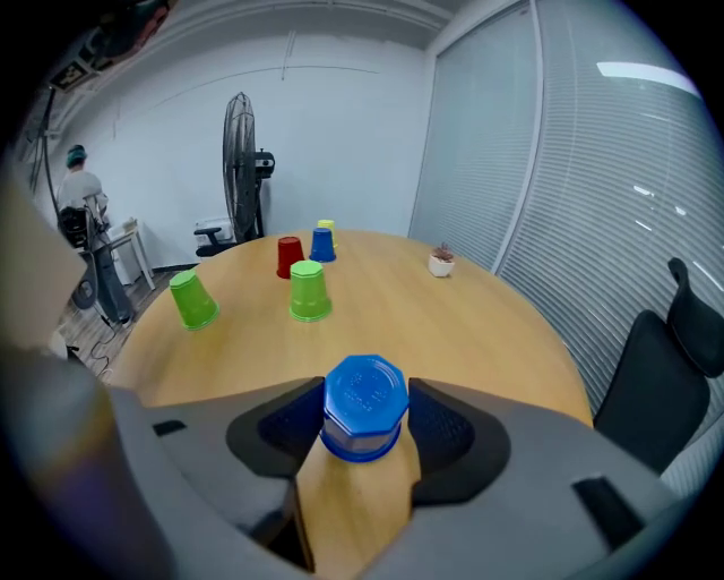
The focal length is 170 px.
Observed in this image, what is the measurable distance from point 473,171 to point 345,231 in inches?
33.92

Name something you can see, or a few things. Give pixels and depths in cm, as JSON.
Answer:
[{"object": "upturned blue cup", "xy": [365, 409], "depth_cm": 7.9}]

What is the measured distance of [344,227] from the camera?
1.787 metres

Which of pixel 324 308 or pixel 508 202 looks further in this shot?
pixel 508 202

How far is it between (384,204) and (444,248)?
143.5 cm

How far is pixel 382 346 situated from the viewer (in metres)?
0.235

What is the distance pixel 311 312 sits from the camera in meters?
0.255

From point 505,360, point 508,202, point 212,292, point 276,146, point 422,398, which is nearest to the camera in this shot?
point 422,398

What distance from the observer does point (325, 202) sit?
162.3 cm

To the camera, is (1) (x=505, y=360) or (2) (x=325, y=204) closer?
(1) (x=505, y=360)

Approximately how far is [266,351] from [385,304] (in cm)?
21.1

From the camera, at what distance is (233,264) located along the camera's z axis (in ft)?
1.244

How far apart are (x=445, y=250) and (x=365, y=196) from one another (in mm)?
1473

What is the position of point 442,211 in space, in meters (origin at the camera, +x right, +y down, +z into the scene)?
(0.577, -0.616, 1.127)

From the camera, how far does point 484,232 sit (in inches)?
30.81

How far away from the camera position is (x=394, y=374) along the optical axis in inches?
3.68

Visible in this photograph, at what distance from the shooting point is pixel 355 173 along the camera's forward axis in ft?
4.763

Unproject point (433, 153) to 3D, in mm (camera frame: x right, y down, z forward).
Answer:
(570, -1166, 1118)
